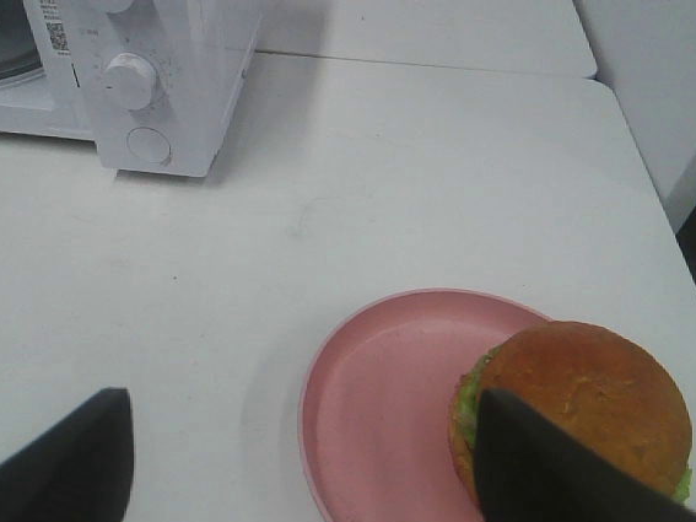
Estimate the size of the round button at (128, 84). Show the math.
Physical span ≈ 4.0 cm
Endpoints: (118, 105), (142, 57)
Span in pixels = √((142 - 118)² + (105 - 57)²) = 54 px
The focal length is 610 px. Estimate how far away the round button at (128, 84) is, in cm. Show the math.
Distance from the camera = focal length × physical span / span in pixels = 610 × 4.0 / 54 = 45.2 cm
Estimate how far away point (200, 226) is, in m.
0.508
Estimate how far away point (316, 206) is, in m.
0.529
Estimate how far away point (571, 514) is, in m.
0.086
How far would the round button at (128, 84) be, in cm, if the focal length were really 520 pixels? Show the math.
Distance from the camera = focal length × physical span / span in pixels = 520 × 4.0 / 54 = 38.5 cm
